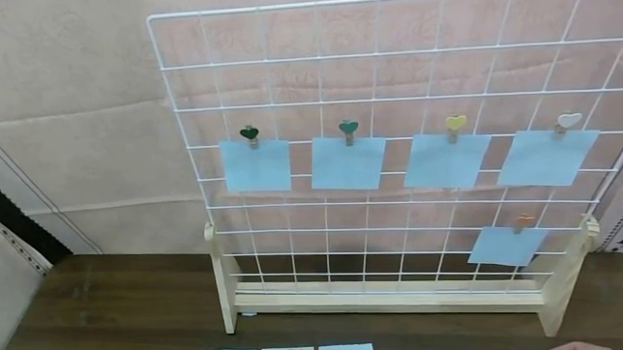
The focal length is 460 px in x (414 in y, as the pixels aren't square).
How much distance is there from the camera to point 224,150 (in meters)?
0.50

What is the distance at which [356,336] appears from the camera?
2.133ft

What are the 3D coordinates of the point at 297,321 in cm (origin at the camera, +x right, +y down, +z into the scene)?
(-2.1, 24.5, 67.3)

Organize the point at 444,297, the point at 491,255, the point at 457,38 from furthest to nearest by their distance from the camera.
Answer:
the point at 444,297 → the point at 491,255 → the point at 457,38

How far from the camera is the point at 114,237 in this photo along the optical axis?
0.77m

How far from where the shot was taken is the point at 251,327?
2.198ft

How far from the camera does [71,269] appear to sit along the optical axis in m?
0.79

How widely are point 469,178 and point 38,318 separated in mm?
693

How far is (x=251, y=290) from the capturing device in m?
0.68

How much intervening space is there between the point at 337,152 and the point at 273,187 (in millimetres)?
94

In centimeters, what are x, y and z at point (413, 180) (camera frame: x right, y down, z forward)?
(11.2, 0.8, 52.3)

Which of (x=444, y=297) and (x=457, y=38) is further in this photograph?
(x=444, y=297)

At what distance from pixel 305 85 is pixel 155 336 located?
0.47m

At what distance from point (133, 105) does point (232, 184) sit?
0.16 m

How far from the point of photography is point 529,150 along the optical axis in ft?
1.62

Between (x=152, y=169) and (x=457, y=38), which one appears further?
(x=152, y=169)

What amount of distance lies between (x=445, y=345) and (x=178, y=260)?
0.48 m

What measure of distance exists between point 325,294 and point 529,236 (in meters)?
0.28

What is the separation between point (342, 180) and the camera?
526mm

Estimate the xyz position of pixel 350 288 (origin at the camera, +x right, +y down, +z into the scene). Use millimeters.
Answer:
(59, 188, 674)

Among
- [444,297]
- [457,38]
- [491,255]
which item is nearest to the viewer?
[457,38]

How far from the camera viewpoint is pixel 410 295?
2.200 feet
